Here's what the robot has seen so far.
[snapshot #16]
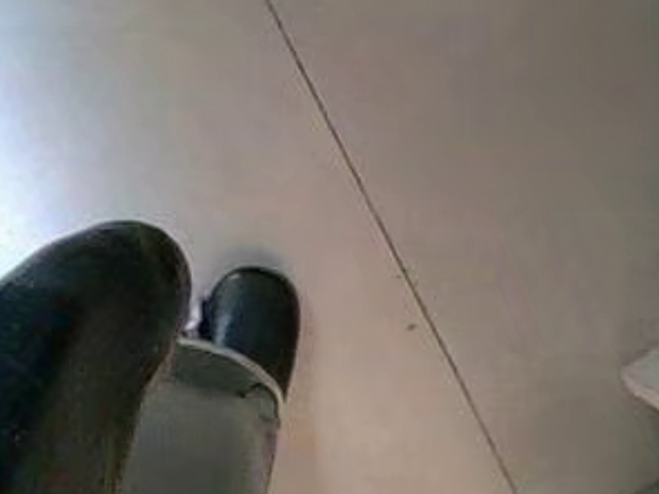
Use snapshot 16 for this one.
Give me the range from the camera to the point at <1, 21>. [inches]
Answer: 21.8 in.
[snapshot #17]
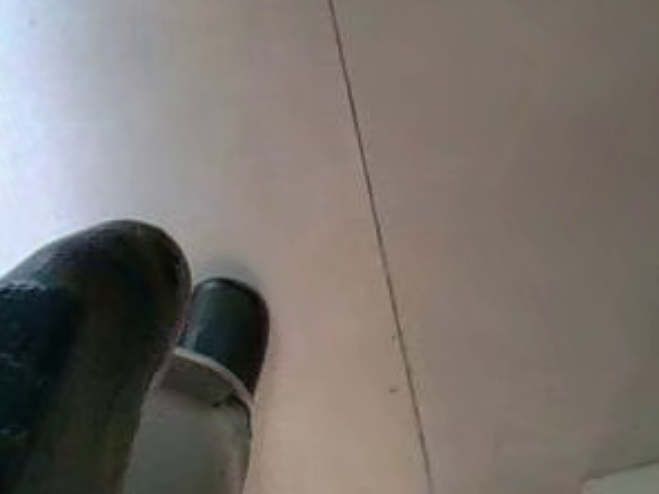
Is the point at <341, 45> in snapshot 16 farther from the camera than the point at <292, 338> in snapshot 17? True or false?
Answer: False.
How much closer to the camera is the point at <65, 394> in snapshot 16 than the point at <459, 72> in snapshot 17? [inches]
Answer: 21.7 in.
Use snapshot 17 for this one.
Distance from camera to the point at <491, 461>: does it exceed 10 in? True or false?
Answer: True.
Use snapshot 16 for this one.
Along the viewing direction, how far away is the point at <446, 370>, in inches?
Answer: 23.6 in.
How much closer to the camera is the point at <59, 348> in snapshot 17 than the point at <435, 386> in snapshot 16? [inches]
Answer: 20.9 in.
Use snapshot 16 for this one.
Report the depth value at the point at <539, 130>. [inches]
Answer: 22.2 in.
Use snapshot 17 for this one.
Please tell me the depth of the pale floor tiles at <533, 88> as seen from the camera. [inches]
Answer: 24.5 in.
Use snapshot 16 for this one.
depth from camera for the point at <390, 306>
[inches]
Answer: 23.3 in.
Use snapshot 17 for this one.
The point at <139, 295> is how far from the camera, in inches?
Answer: 3.7 in.
